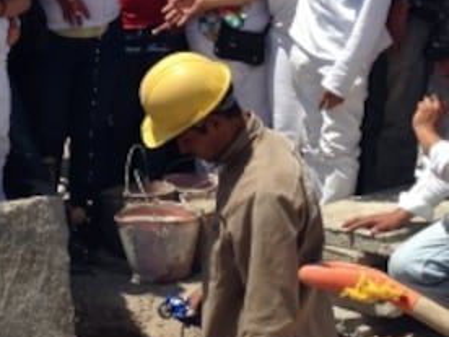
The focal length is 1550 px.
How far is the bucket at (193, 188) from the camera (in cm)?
803.1
